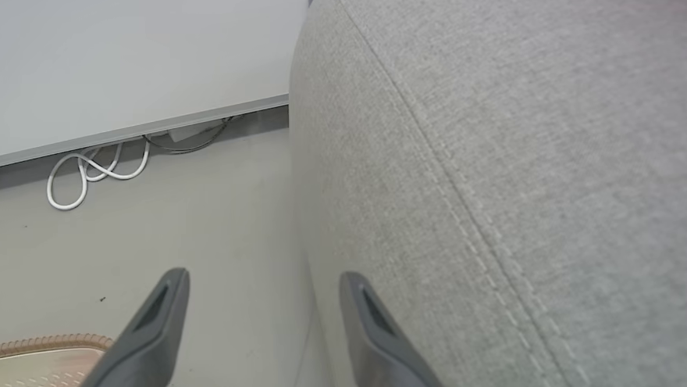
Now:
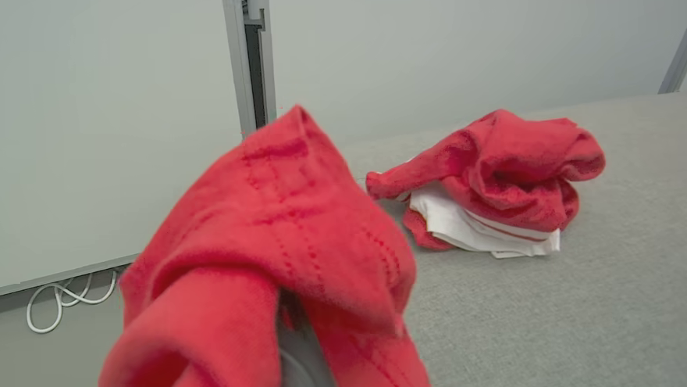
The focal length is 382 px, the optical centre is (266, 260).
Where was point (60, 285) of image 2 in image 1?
[85, 156]
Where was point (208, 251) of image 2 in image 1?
moved
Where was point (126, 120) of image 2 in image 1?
out of view
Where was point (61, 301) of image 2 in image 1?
[86, 175]
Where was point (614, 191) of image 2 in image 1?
out of view
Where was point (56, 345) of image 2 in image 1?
[80, 225]
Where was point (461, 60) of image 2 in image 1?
out of view
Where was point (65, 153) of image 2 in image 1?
out of view
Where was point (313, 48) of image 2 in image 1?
out of view
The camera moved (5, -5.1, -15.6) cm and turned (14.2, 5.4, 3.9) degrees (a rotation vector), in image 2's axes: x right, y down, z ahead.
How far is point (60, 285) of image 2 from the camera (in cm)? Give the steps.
Match in image 1: (85, 156)
Lens distortion: small
Corrected for the turn = (85, 156) rotated by (-14.2, -5.4, -3.9) degrees = (42, 264)
Shift in y = 264 - 285 = -21 px
Pixels from centre = 264 - 260 = 4 px
Depth = (focal length * move down - pixels from centre * move ahead) / shift = (382 * (-5.1) - 4 * (-15.6)) / (-21) = (-1948.2 - (-62.4)) / (-21) = -1885.8 / (-21) = 89.8 cm
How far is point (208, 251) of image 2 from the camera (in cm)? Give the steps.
Match in image 1: it moved, so can't triangulate
Depth ≈ 7.4 cm
